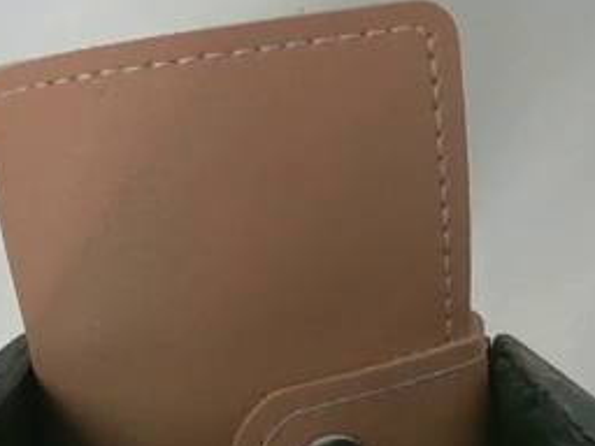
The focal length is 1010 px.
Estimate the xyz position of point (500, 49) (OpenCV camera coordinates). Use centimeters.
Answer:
(7.0, -6.0, 34.9)

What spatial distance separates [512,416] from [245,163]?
4.4 cm

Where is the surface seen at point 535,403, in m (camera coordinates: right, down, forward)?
(0.027, 0.021, 0.116)

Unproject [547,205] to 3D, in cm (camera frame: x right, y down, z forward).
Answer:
(8.1, -0.6, 32.8)

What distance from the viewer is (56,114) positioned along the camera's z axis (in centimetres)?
11.1

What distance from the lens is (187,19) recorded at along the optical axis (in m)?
0.401

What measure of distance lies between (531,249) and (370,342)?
0.713 ft

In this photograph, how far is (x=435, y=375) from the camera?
11.9 cm

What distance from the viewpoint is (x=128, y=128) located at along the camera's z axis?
11.2 centimetres

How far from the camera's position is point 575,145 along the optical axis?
330 mm

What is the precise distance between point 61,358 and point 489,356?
0.188ft

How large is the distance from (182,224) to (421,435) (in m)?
0.038

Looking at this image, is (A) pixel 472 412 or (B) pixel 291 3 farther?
(B) pixel 291 3

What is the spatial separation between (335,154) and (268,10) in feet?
0.928

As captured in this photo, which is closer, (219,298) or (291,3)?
(219,298)

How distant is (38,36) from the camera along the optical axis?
0.426 meters

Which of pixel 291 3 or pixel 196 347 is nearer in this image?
pixel 196 347

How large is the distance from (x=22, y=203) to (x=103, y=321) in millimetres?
16

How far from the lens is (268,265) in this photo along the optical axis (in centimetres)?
11.5

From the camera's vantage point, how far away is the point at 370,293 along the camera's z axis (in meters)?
0.118

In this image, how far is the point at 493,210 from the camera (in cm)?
33.4
